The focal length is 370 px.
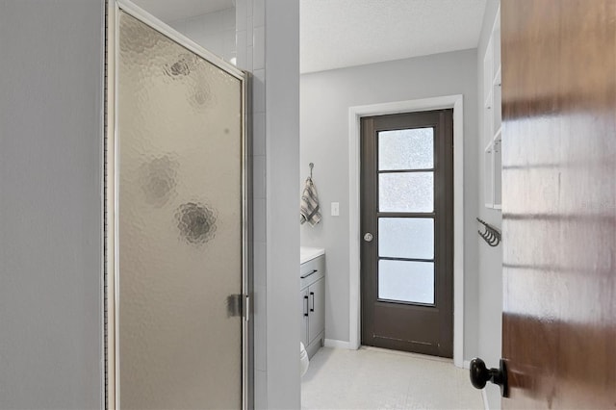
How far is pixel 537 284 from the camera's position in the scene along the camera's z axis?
56cm

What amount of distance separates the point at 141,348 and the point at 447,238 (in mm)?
2738

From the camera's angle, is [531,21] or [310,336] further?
[310,336]

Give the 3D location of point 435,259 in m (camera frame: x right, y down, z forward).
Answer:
(1.10, 0.47, 3.21)

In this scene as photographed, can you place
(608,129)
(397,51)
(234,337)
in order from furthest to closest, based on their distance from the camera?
(397,51), (234,337), (608,129)

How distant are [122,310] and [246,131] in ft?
2.47

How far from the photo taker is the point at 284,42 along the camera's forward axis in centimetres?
153

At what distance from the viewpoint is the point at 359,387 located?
270 centimetres

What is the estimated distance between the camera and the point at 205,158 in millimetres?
1201

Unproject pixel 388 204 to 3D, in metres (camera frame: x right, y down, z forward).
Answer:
(0.72, 0.00, 3.36)

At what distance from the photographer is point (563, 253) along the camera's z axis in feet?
1.47

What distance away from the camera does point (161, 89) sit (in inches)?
40.4

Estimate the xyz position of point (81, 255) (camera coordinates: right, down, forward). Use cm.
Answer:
(-50, 11, 81)

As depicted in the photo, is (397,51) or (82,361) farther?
(397,51)

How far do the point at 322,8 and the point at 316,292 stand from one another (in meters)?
2.21

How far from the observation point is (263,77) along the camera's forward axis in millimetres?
1406

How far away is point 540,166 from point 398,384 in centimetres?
262

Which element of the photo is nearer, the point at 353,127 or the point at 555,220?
the point at 555,220

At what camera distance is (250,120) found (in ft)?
4.64

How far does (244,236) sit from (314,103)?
240cm

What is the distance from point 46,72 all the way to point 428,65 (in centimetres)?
296

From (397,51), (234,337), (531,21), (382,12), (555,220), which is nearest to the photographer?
(555,220)

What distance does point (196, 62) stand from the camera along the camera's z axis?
116cm
